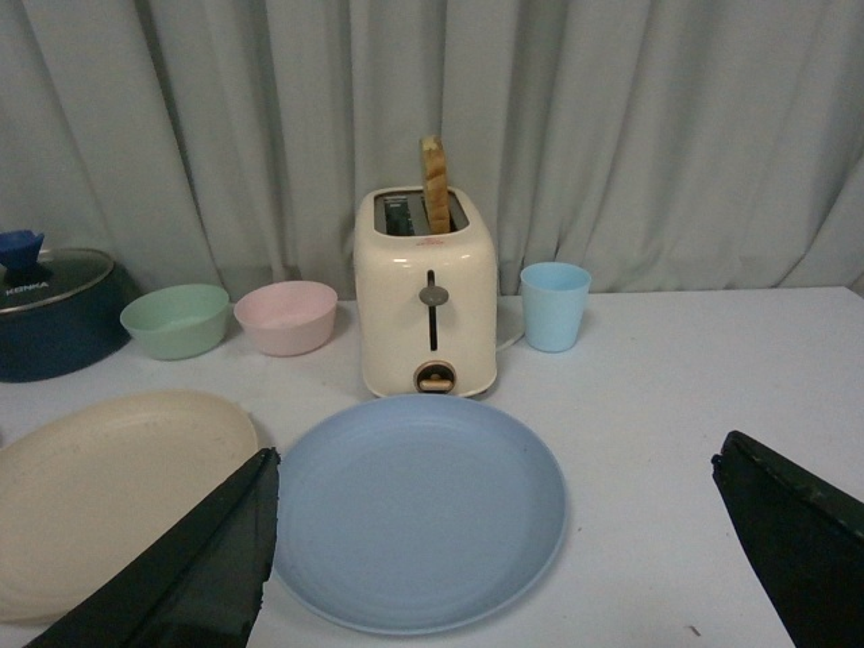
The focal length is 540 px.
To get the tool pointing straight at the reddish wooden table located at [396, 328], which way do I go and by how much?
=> The camera can't see the reddish wooden table from here.
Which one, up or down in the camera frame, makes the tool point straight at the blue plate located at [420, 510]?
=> It has to go down to point at the blue plate located at [420, 510].
